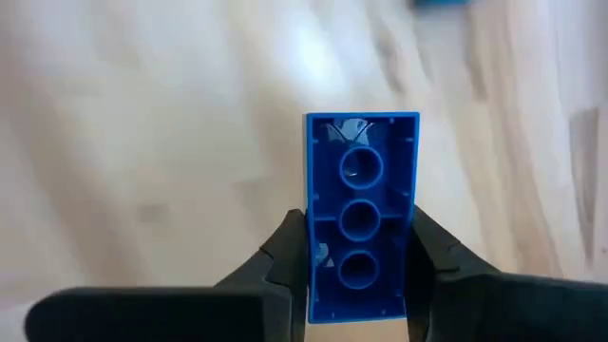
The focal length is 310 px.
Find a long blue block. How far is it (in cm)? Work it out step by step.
Position in the image: (362, 143)
Edge pixels: (307, 217), (411, 217)
Apparent size = 411 − 307 = 104 px
True size ≈ 2.9 cm
Distance = focal length × true size ÷ apparent size = 310 × 2.9 ÷ 104 = 8.6 cm
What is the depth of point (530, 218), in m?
0.19
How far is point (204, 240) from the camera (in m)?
0.18
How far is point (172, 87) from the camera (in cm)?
16.8
